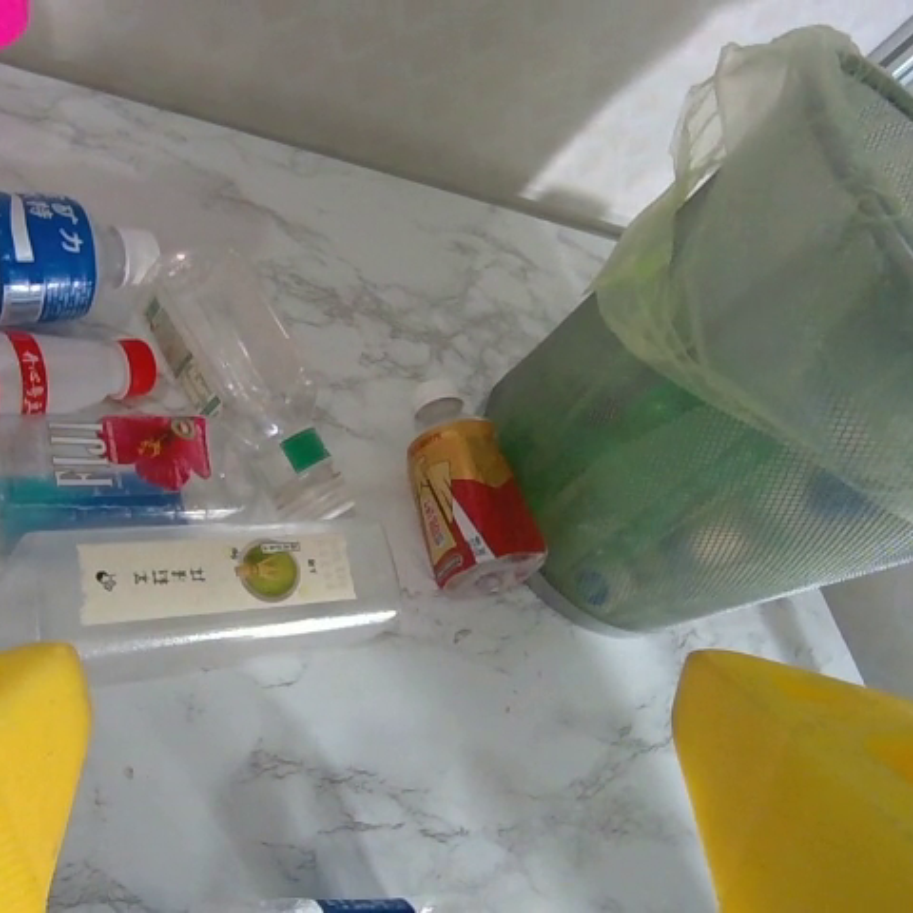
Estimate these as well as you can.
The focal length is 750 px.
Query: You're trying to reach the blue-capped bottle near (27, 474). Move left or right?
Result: left
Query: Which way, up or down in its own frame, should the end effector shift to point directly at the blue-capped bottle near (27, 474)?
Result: down
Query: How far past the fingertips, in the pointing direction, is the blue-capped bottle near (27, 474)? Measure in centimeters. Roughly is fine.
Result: around 19 cm
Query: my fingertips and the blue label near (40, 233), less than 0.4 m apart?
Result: yes
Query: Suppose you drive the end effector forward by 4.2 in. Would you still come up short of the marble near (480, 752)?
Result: yes
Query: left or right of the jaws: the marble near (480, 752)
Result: right
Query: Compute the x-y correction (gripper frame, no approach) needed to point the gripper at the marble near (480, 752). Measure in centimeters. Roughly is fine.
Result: 5 cm to the right / 27 cm down
